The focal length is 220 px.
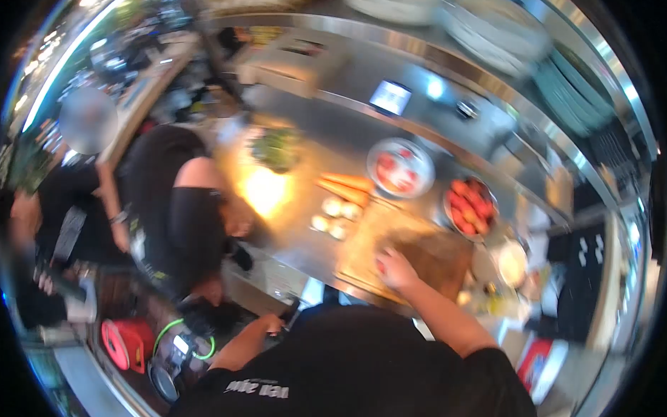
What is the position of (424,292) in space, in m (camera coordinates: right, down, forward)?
(0.237, 0.216, 0.508)

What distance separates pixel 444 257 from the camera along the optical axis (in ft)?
2.226

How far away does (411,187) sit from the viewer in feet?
2.462

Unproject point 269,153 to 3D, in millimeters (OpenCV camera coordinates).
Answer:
(-230, -199, 750)

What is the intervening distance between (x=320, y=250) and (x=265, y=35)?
2.849 feet

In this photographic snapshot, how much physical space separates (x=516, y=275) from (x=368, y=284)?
0.526 meters

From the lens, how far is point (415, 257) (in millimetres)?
701

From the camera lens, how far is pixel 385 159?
77.8 cm

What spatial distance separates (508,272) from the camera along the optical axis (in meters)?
0.548

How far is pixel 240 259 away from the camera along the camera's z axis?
141.2cm

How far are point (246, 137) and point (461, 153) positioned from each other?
0.764m

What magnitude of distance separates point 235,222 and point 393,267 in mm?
547

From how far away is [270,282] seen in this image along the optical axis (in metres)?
1.413

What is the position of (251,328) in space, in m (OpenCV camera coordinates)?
(-0.255, 0.378, 0.583)

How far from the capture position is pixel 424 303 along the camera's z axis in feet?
1.586

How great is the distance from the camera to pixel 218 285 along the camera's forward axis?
0.649 meters
